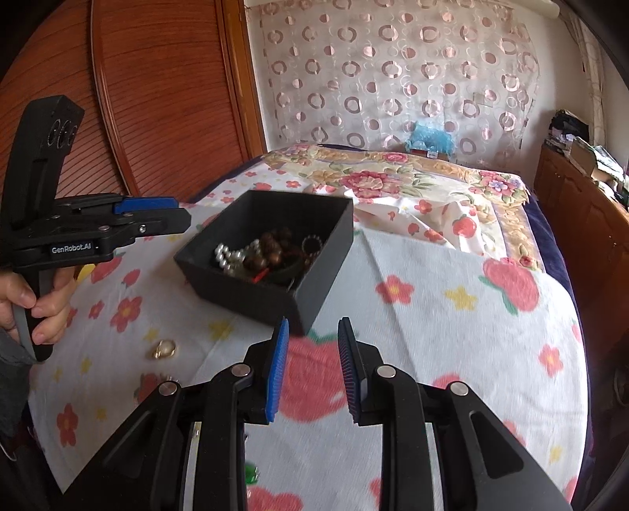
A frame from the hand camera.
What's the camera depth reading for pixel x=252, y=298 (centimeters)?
17.2 cm
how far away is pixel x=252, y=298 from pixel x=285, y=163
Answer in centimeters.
110.8 cm
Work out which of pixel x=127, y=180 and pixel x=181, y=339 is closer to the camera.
pixel x=181, y=339
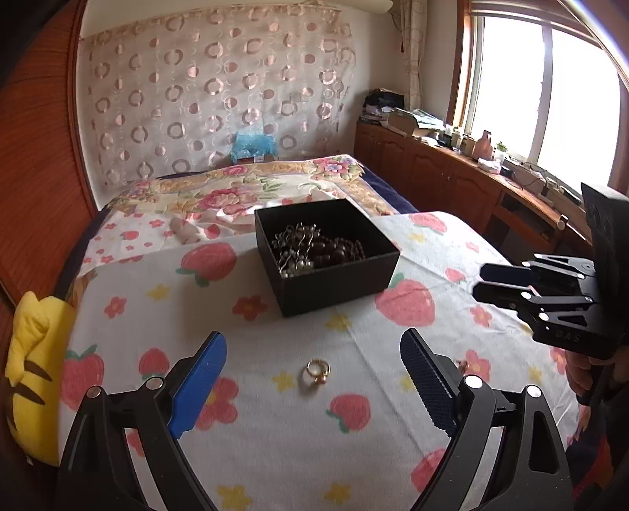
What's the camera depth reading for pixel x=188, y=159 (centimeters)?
163.8 cm
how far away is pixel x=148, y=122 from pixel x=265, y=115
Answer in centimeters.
98.0 cm
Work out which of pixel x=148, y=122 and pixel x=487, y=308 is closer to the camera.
pixel x=487, y=308
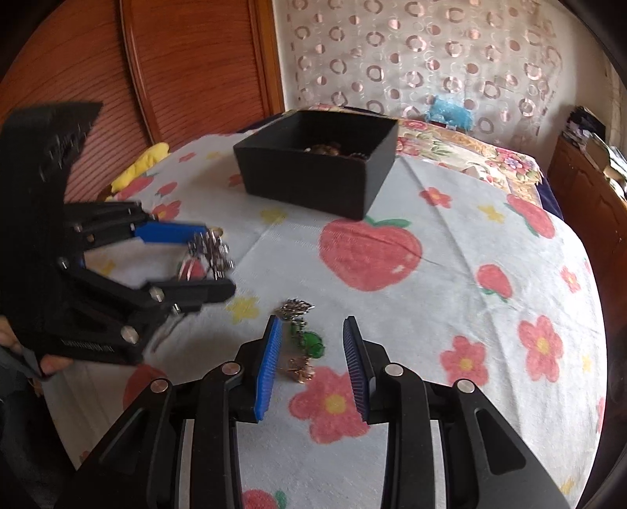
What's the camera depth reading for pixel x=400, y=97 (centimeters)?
149.2 cm
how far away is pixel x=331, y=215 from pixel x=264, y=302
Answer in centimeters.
9.5 cm
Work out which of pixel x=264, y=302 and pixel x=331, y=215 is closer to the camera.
pixel x=264, y=302
